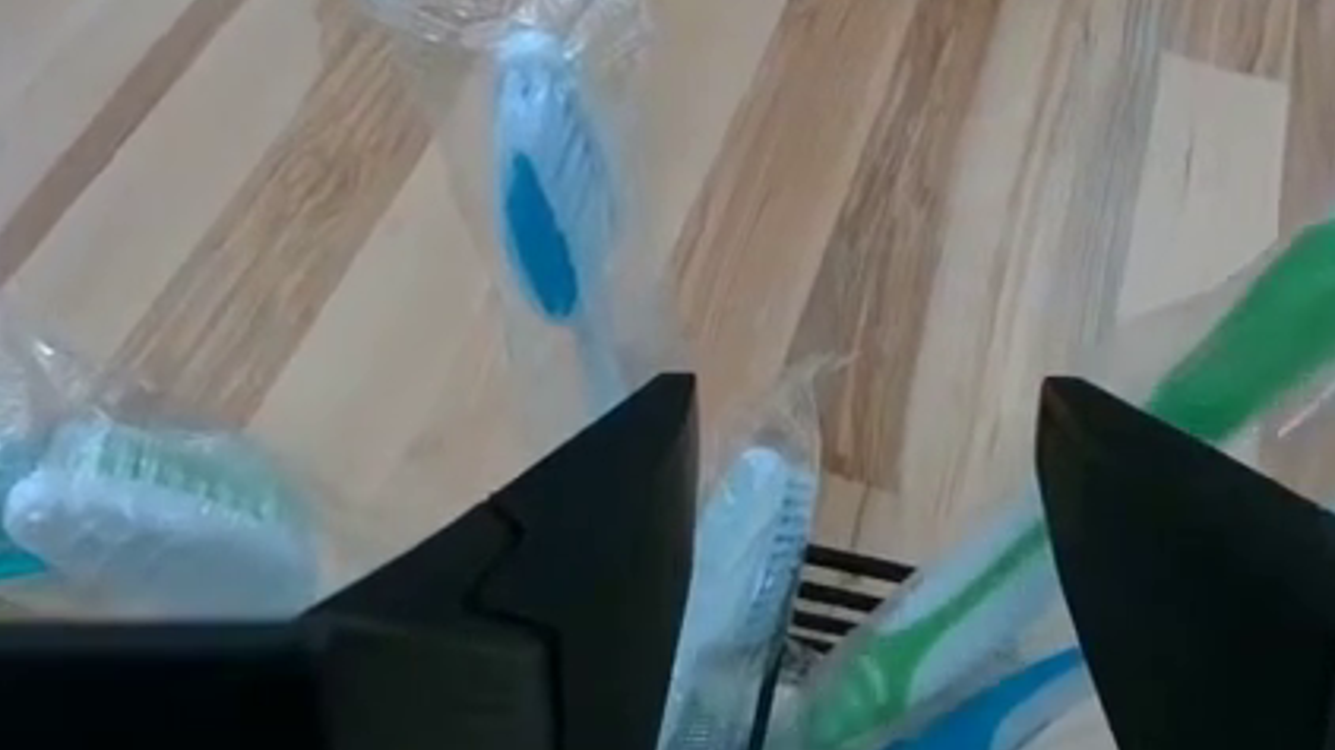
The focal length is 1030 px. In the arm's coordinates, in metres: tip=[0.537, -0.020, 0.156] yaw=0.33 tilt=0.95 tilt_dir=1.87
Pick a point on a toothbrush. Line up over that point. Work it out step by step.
Toothbrush: pixel (558, 188)
Spot straight below the gripper: (782, 701)
Gap right in the picture ≈ -0.033 m
Gap up in the picture ≈ 0.015 m
Picture right, in the arm's axes = (cos(yaw), sin(yaw)) = (cos(0.33), sin(0.33)) = (0.946, 0.324)
Picture up, in the arm's axes = (-sin(yaw), cos(yaw)) = (-0.324, 0.946)
Move = gap right × picture right + gap up × picture up = -0.033 × (0.946, 0.324) + 0.015 × (-0.324, 0.946) = (-0.036, 0.003) m
Goal = tip + move = (0.537, -0.020) + (-0.036, 0.003) = (0.501, -0.017) m
Distance to move = √((-0.036)² + 0.003²) = 0.036 m
Already lined up (within 0.02 m)? 0.036 ≥ 0.02, so no
